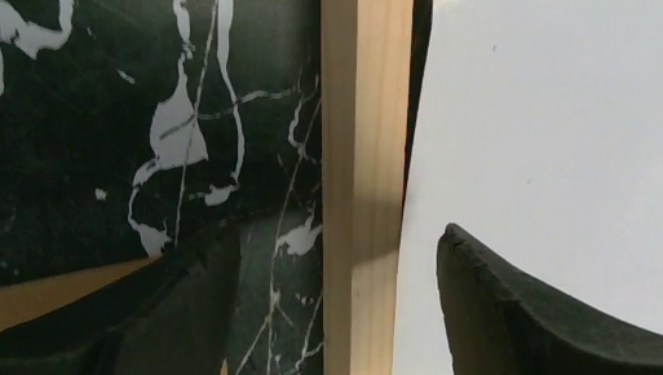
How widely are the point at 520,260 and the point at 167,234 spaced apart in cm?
12.4

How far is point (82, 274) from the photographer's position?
14.0cm

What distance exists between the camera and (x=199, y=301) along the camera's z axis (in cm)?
10.9

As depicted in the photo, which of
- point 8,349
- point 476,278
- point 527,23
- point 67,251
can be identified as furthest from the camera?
point 527,23

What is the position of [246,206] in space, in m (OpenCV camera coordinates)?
(-0.023, 0.005, 0.152)

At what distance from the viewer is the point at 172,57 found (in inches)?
5.05

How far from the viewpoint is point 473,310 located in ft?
0.352

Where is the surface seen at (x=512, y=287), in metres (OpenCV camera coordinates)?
(0.031, 0.017, 0.096)

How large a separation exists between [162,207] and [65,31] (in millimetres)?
48

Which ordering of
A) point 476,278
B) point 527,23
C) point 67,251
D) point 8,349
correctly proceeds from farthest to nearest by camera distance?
point 527,23 → point 67,251 → point 476,278 → point 8,349

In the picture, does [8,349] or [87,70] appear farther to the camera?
[87,70]

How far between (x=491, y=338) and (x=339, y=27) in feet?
0.254

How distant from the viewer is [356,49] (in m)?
0.126

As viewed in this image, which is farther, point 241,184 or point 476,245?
point 241,184

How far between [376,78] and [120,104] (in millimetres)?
59

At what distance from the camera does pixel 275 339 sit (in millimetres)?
176

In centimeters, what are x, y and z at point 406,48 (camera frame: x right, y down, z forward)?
(1.8, -3.3, 13.1)

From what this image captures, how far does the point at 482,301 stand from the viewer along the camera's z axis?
0.099m

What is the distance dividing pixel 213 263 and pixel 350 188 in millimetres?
42

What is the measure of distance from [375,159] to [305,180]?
25mm

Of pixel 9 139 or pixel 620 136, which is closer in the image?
pixel 9 139

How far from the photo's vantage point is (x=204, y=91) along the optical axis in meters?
0.135

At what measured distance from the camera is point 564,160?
0.619ft
